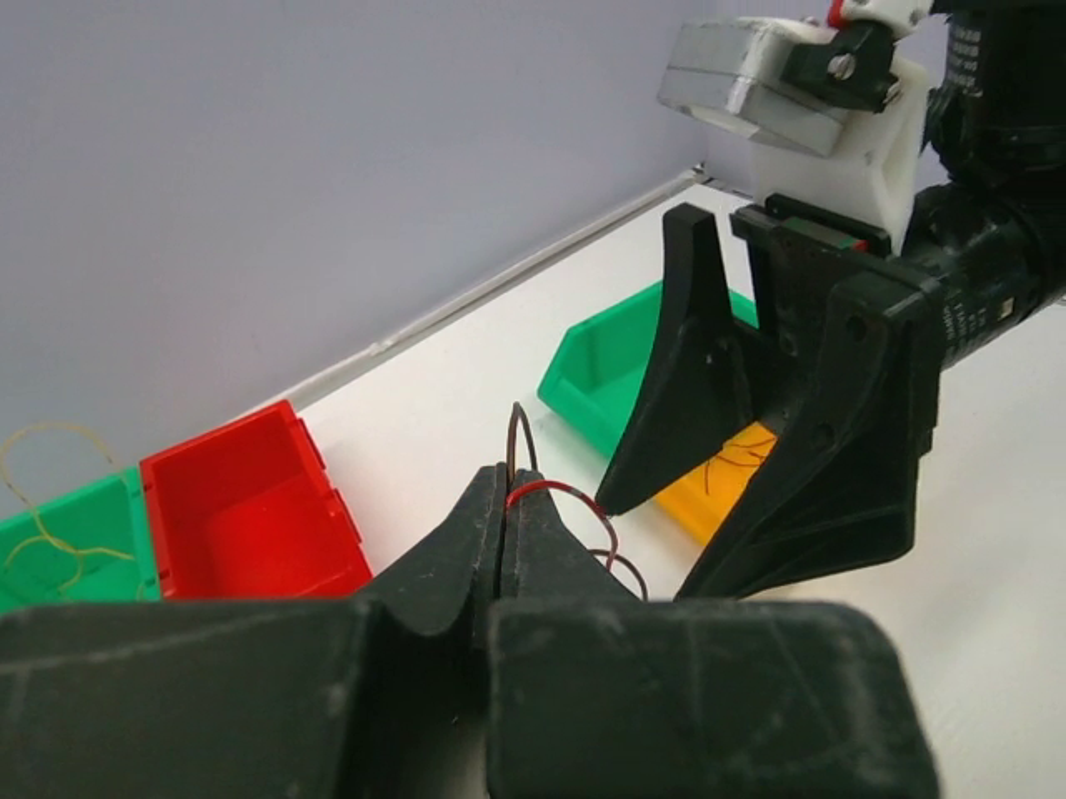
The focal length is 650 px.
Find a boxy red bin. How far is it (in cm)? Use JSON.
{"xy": [250, 520], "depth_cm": 53.6}
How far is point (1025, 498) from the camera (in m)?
0.473
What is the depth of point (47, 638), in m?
0.033
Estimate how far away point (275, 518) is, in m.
0.535
